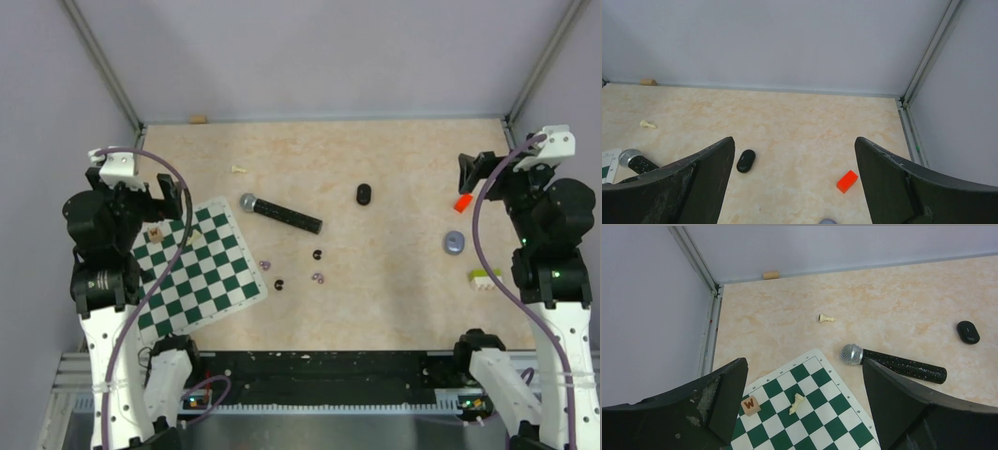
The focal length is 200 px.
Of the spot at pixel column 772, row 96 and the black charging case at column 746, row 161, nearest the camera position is the black charging case at column 746, row 161.
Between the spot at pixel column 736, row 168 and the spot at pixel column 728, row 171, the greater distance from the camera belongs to the spot at pixel column 736, row 168.
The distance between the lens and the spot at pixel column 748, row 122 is 64.5cm.
